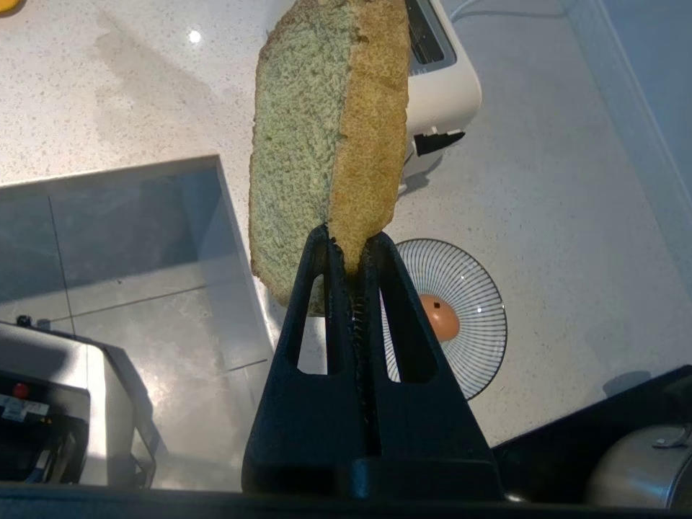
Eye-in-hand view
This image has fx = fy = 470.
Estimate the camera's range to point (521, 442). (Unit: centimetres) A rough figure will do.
Approx. 55 cm.
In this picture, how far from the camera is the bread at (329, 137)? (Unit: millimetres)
Approx. 129 mm.
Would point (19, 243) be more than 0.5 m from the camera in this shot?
Yes.
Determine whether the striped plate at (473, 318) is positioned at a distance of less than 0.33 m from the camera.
No.
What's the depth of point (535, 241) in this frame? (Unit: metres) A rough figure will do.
Approx. 0.63 m.
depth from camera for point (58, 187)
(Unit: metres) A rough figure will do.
Approx. 0.45 m.
